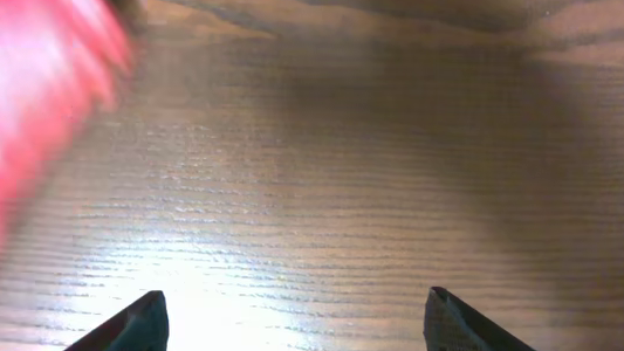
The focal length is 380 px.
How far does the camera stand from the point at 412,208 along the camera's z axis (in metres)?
0.21

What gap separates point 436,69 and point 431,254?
3.99 inches

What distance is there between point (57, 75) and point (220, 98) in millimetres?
83

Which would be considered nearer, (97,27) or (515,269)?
(97,27)

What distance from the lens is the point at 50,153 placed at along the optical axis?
18.6 cm

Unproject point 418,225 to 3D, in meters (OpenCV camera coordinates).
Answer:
(0.058, 0.027, 0.209)

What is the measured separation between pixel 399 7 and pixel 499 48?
0.06 m

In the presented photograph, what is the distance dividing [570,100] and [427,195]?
0.10 m

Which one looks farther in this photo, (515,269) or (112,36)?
(515,269)

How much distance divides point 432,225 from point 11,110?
0.747 feet

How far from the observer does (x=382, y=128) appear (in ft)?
0.68

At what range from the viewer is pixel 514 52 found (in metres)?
0.22

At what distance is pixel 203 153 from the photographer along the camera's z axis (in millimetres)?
196

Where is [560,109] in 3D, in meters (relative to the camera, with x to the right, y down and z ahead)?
(0.140, -0.037, 0.220)

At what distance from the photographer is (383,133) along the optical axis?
0.681 feet

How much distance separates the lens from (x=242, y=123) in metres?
0.20

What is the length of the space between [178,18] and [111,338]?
0.568 ft

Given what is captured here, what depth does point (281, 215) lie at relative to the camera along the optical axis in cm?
20.0

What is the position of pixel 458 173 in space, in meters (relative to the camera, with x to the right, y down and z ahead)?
(0.080, -0.001, 0.212)

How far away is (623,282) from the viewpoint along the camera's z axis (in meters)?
0.22
